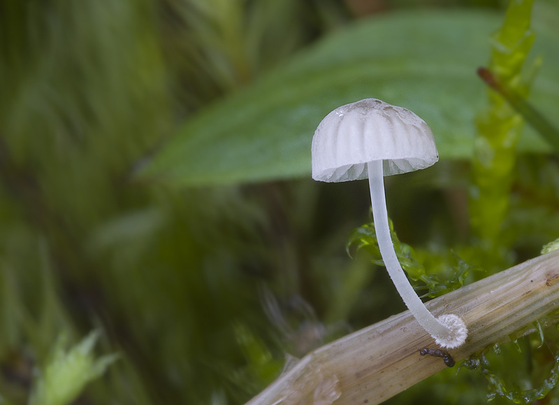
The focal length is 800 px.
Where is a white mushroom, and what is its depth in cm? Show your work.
Position in the image: (379, 157)
Edge pixels: (353, 103), (444, 346)
Apparent span = sqrt((444 - 353)**2 + (346 - 103)**2) = 259 px
Physical span ~ 1.2 cm
Distance = focal length * physical span / apparent span = 800 * 1.2 / 259 = 3.7 cm
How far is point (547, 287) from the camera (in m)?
0.04
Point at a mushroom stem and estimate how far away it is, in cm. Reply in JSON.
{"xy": [396, 269], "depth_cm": 3.8}
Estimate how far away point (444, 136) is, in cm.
5.0
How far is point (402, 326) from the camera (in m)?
0.04
